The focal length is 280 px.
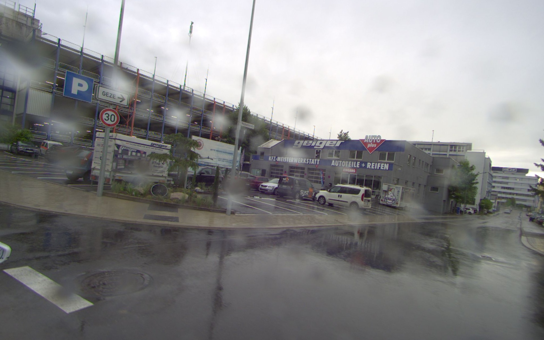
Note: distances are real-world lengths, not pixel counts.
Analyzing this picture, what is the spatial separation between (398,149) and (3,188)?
42134 mm

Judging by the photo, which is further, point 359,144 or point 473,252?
point 359,144

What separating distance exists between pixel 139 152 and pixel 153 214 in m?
4.33

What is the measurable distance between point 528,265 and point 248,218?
866cm

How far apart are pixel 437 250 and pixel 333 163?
3497 cm

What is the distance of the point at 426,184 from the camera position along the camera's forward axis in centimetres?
5053

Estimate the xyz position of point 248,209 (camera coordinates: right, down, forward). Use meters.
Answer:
(-1.07, 1.34, 12.24)

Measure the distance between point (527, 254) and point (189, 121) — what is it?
51.0 m

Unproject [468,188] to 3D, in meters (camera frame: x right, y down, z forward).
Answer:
(36.02, 1.92, 51.50)

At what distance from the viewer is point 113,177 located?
10.3 m

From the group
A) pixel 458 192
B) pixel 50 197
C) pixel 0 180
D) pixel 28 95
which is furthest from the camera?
pixel 458 192

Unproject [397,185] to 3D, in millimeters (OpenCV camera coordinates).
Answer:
(15821, 938, 35580)

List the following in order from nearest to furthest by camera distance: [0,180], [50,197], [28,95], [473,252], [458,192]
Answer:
[50,197] < [473,252] < [0,180] < [28,95] < [458,192]

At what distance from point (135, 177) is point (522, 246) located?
17.9 m

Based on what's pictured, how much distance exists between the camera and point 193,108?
53358mm

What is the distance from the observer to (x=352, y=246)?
39995 millimetres

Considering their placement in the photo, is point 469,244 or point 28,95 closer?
point 469,244

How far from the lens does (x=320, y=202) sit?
2245 cm

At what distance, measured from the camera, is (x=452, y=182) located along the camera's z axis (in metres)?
53.1

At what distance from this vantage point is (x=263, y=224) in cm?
946

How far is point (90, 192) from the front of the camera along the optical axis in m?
9.78

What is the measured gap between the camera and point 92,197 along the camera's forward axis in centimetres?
1096

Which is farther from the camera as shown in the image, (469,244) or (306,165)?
(306,165)
